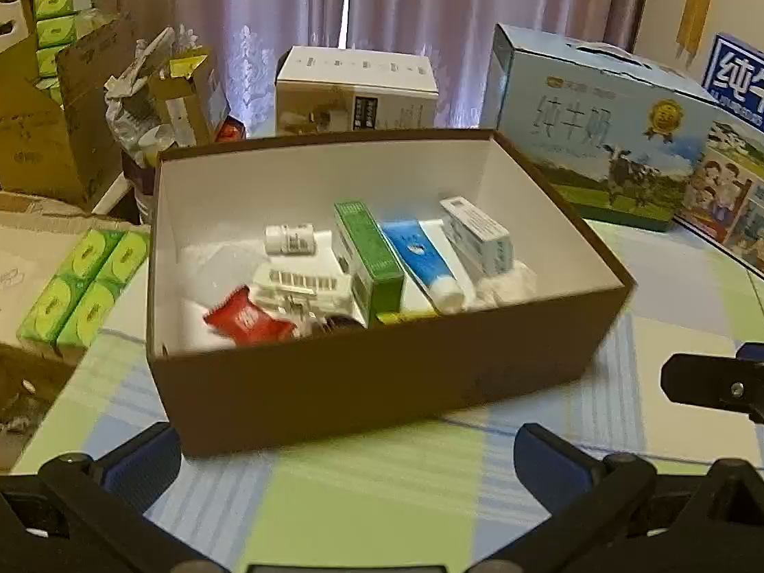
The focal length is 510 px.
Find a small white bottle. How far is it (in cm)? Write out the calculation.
Location: (283, 240)
Endpoints: (264, 240), (314, 239)
Size in pixels = sqrt((314 - 264)^2 + (240 - 239)^2) = 50 px
Real size: about 5.0 cm
Depth = focal length * real size / size in pixels = 510 * 5.0 / 50 = 51.0 cm
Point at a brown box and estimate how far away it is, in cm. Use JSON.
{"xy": [230, 399], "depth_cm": 30.7}
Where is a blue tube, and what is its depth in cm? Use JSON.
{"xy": [409, 240], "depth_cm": 53.8}
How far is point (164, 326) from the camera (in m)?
0.344
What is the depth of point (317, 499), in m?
0.339
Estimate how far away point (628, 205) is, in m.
0.583
